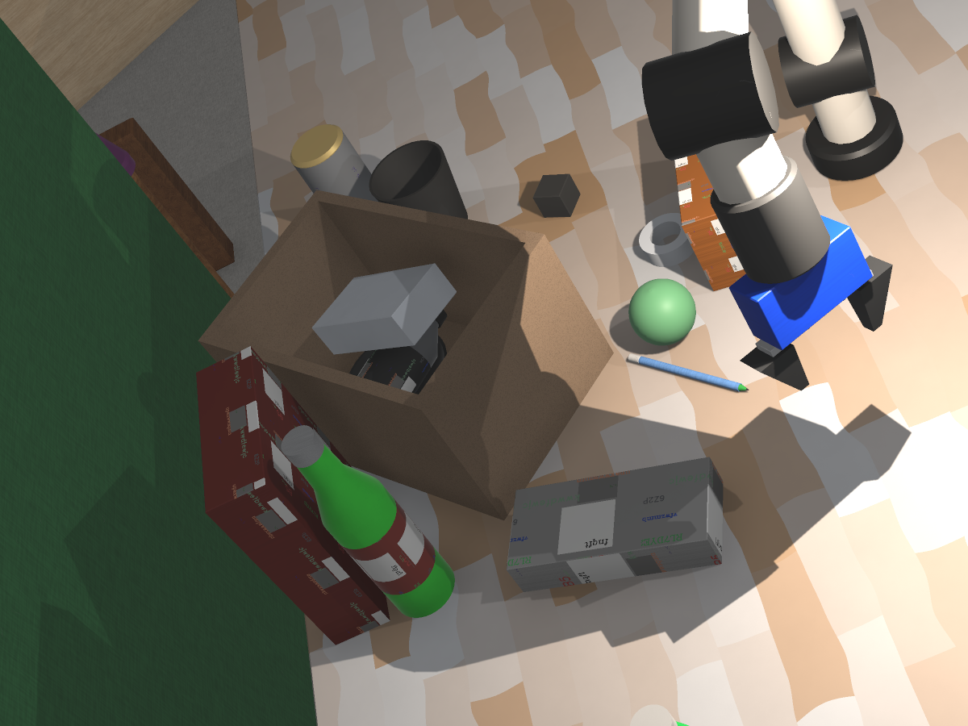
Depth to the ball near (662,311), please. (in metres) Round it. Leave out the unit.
1.4
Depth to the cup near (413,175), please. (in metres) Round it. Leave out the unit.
1.7
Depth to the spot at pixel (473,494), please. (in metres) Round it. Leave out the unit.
1.4
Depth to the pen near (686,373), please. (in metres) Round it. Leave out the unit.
1.4
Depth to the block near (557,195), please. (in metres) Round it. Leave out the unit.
1.6
